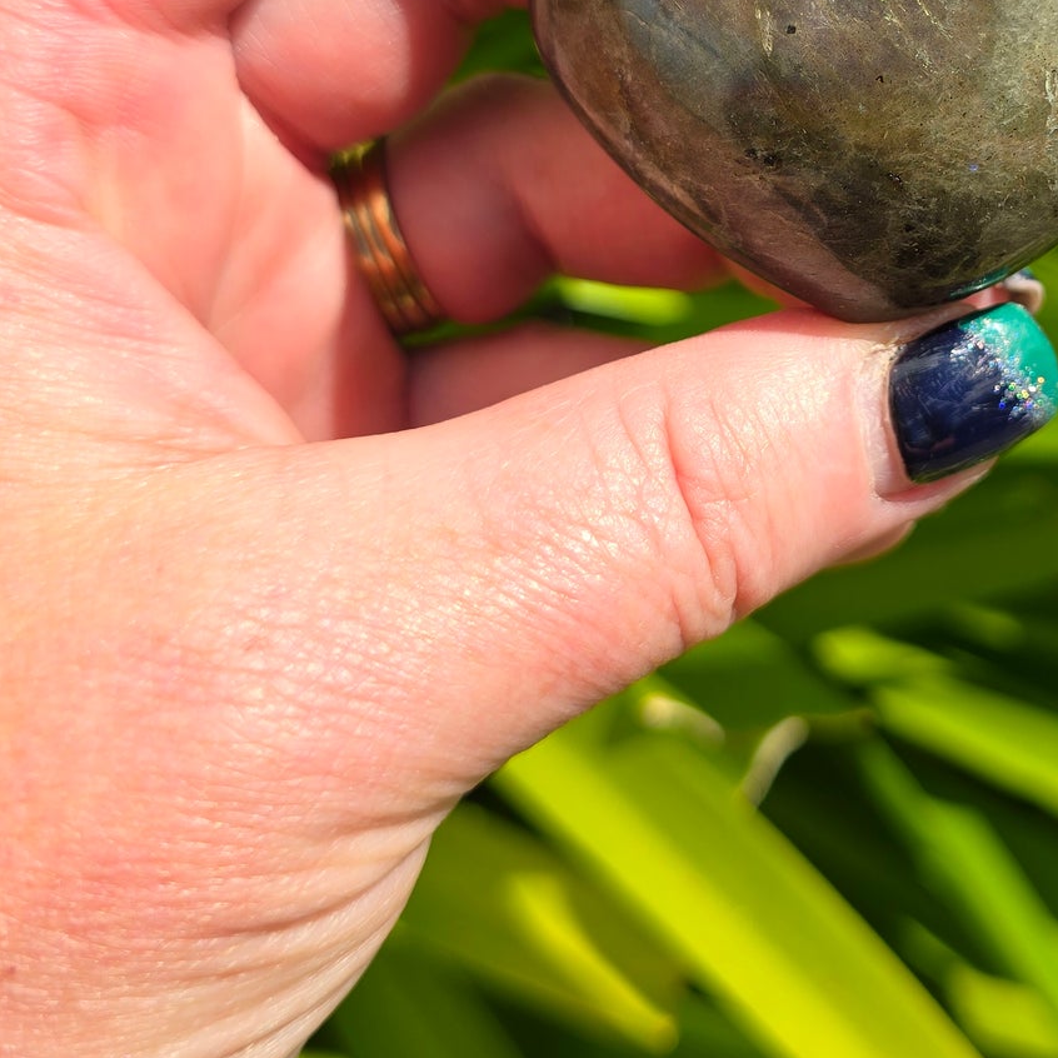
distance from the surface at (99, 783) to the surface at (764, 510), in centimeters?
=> I get 4.7 centimetres.
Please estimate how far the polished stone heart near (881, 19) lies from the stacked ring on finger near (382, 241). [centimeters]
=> Approximately 6.7 centimetres.
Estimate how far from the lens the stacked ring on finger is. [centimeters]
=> That's 19.4 centimetres.
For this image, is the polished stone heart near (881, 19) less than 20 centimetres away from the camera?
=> yes
